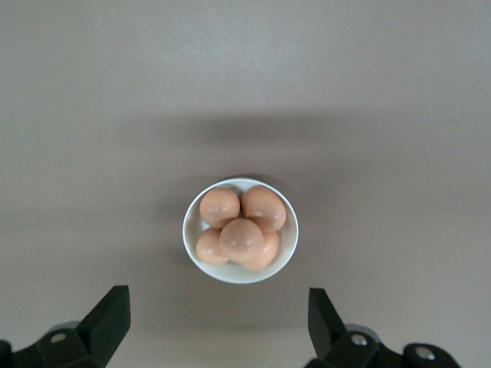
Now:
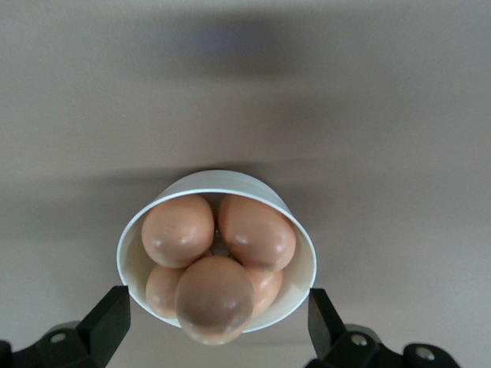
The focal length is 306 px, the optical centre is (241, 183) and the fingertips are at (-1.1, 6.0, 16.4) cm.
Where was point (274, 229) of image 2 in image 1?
[274, 205]
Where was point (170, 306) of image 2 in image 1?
[213, 254]
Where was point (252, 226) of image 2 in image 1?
[262, 204]
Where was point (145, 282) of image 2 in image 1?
[196, 243]
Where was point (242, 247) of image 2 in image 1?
[256, 215]
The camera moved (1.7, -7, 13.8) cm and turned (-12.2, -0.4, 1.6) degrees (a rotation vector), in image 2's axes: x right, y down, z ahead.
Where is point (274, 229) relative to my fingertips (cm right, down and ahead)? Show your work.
Match in image 1: (274, 205)
Lens distortion: small
Without the rotation = (274, 205) rotated by (12.2, 0.4, -1.6) degrees = (276, 139)
Shift in y = 139 − 229 = -90 px
Pixels from centre = 139 − 183 = -44 px
Depth = (focal length × move down − pixels from centre × move ahead) ÷ shift = (306 × (-7) − (-44) × 13.8) ÷ (-90) = (-2142 − (-607.2)) ÷ (-90) = -1534.8 ÷ (-90) = 17.1 cm
Right of the camera = (x − centre x) × depth ÷ focal length = (274 − 241) × 17.1 ÷ 306 = 1.8 cm
Down from the camera = (y − centre y) × depth ÷ focal length = (229 − 183) × 17.1 ÷ 306 = 2.6 cm
Offset = (right, down, depth) − fingertips = (1.8, 2.6, 17.1) − (-1.1, 6.0, 16.4) = (2.9, -3.4, 0.7) cm
Would the fingertips close on that exact spot? no
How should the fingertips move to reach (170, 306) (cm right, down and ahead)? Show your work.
Match in image 1: (213, 254)
Lens distortion: small
Without the rotation = (213, 254) rotated by (12.2, 0.4, -1.6) degrees = (217, 188)
Shift in y = 188 − 306 = -118 px
Pixels from centre = 188 − 183 = 5 px
Depth = (focal length × move down − pixels from centre × move ahead) ÷ shift = (306 × (-7) − 5 × 13.8) ÷ (-118) = (-2142 − 69) ÷ (-118) = -2211 ÷ (-118) = 18.7 cm
Right of the camera = (x − centre x) × depth ÷ focal length = (170 − 241) × 18.7 ÷ 306 = -4.3 cm
Down from the camera = (y − centre y) × depth ÷ focal length = (306 − 183) × 18.7 ÷ 306 = 7.5 cm
Offset = (right, down, depth) − fingertips = (-4.3, 7.5, 18.7) − (-1.1, 6.0, 16.4) = (-3.2, 1.5, 2.3) cm
Would the fingertips close on that exact spot? no
